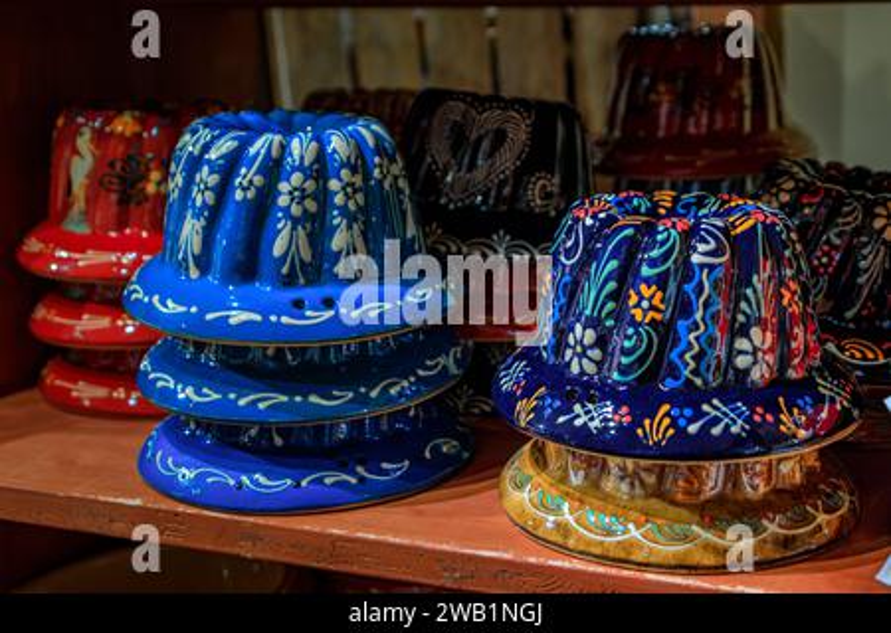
distance camera to the yellow glazed base mold seen at 680,507 = 1.25 m.
camera-to-blue kugelhopf mold seen at 676,335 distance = 1.22 m.
the yellow glazed base mold seen at 680,507 → the blue kugelhopf mold seen at 676,335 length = 0.11 m.
nearest pick (the spot at pixel 224,24, the spot at pixel 410,450) = The spot at pixel 410,450.
the spot at pixel 676,347 camera distance = 1.22 m.
depth at the spot at pixel 634,412 = 1.22 m.
the spot at pixel 410,450 → the spot at pixel 634,412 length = 0.22 m.
